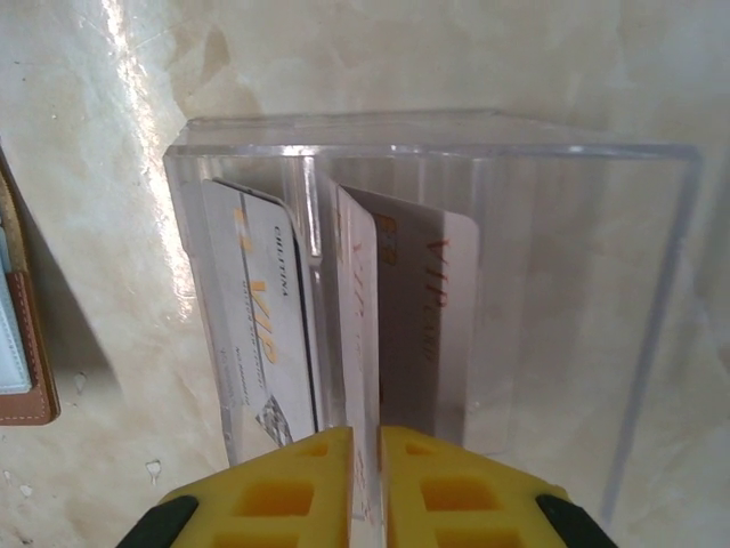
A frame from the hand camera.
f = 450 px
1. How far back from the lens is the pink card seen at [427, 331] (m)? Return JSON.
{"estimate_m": 0.097}
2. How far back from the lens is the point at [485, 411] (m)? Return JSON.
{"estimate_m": 0.171}
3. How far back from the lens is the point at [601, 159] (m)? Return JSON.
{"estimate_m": 0.131}
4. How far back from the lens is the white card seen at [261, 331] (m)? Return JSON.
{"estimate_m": 0.129}
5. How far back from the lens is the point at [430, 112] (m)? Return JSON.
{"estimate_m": 0.130}
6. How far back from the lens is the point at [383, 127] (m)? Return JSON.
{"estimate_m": 0.132}
